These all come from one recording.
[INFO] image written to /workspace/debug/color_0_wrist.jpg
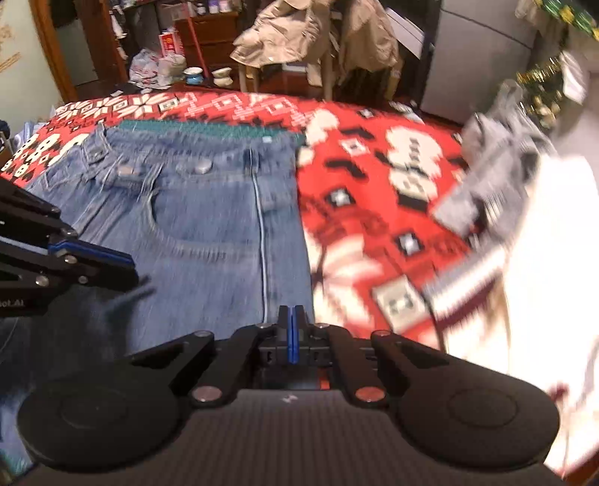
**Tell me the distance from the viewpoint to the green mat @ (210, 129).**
30.4 cm

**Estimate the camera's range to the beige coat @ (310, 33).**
68.6 cm

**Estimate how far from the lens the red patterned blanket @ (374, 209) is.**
22.1 cm

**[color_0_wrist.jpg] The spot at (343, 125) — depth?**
30.1 cm

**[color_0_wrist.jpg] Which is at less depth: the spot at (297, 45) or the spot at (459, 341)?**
the spot at (459, 341)

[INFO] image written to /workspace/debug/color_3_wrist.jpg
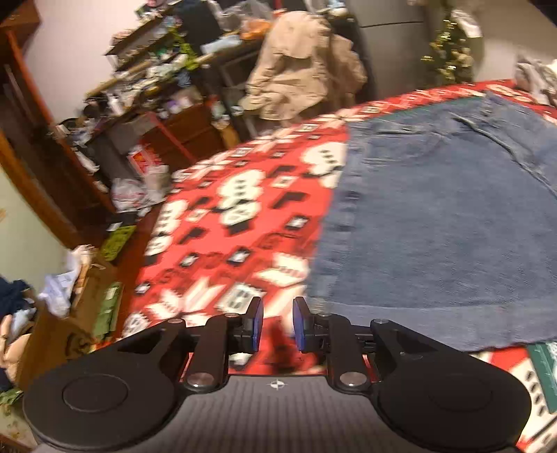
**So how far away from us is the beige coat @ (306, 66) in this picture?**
86.7 cm

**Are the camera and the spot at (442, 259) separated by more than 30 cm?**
nope

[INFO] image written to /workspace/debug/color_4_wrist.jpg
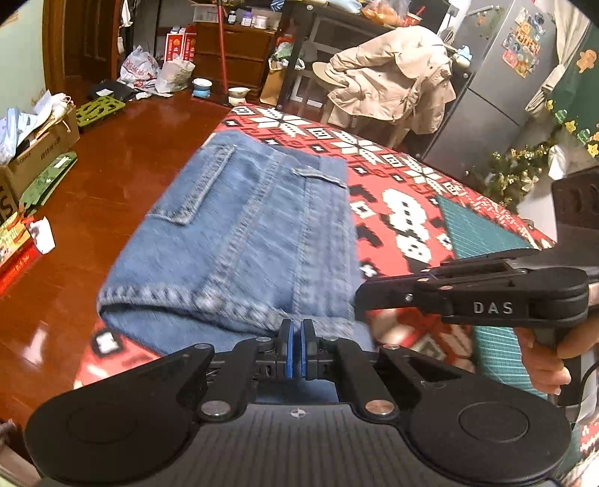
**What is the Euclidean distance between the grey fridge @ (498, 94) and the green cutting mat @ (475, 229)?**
143.8 cm

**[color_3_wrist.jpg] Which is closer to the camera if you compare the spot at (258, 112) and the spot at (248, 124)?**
the spot at (258, 112)

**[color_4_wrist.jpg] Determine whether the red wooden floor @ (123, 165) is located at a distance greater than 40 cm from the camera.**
yep

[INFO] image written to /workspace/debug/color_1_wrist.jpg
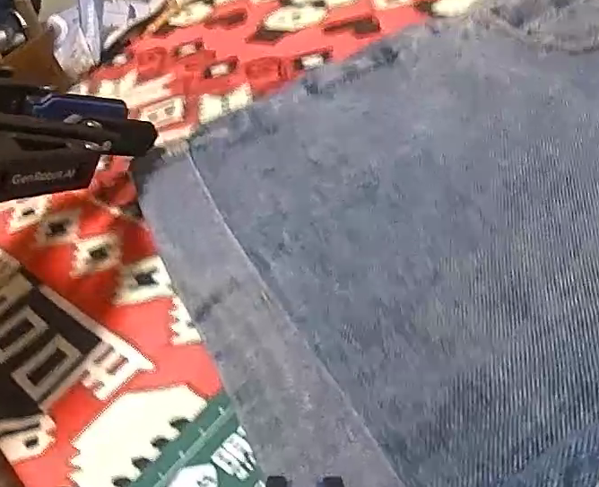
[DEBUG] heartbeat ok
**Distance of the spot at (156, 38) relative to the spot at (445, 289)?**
40.0 cm

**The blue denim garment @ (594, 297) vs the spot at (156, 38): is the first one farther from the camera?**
nope

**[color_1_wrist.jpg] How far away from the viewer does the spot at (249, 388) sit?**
21.6 cm

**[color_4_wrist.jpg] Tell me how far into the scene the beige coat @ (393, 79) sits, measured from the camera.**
84.8 cm

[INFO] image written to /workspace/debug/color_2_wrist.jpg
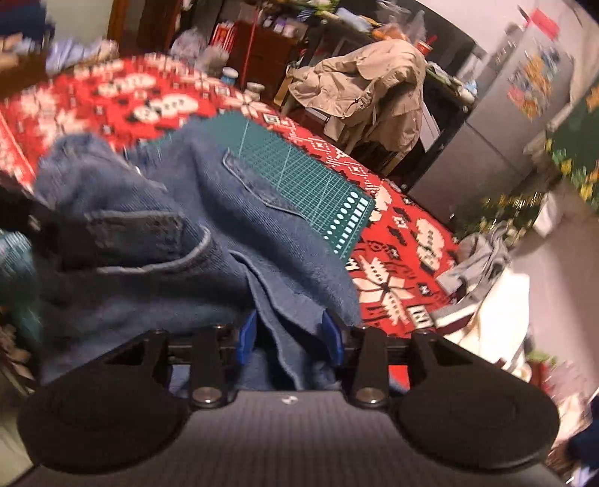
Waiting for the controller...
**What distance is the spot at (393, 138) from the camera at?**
110.9 cm

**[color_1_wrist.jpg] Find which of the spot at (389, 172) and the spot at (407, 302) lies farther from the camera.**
the spot at (389, 172)

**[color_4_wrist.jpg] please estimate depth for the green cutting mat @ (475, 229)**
39.1 cm

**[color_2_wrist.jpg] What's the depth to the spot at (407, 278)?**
34.9 cm

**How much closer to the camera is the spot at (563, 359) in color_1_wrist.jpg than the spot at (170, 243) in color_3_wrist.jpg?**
14.7 cm

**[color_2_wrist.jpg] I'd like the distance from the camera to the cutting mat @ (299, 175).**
39.7 cm

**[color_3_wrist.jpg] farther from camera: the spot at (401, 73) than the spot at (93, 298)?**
yep

